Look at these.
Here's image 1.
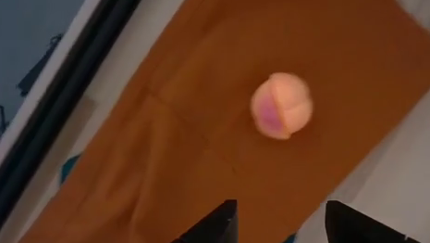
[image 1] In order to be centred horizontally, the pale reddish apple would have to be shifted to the left.
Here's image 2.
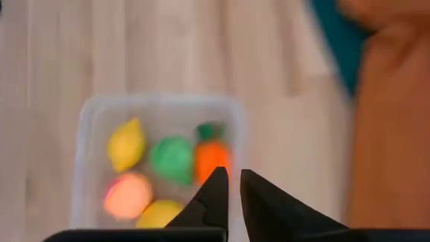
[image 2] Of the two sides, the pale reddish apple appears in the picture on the left.
